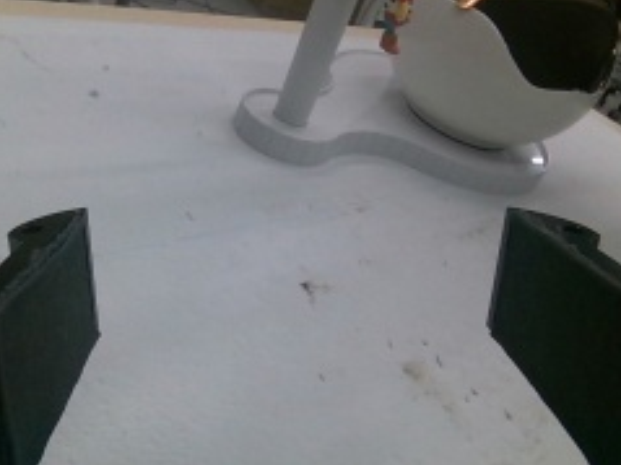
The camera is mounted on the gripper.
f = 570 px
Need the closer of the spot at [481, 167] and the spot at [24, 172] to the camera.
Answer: The spot at [24, 172].
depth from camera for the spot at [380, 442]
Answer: Roughly 18.5 centimetres.
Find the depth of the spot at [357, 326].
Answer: Roughly 22.4 centimetres.
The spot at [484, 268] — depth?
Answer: Roughly 29.3 centimetres.
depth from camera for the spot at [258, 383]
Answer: Roughly 18.4 centimetres.
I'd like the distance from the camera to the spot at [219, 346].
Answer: Roughly 18.9 centimetres.
